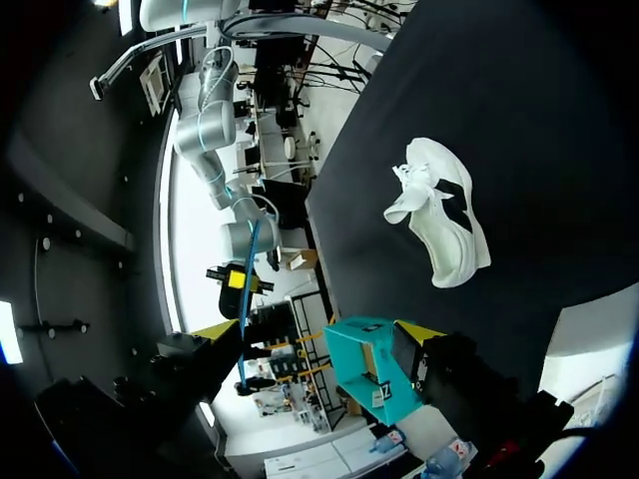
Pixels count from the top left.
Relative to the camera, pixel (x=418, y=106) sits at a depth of 13.9 inches.
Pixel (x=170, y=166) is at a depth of 115.0 inches.
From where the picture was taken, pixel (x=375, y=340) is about 18.3 inches away.
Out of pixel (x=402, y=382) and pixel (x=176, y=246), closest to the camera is pixel (x=402, y=382).
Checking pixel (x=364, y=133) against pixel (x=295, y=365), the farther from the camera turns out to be pixel (x=295, y=365).
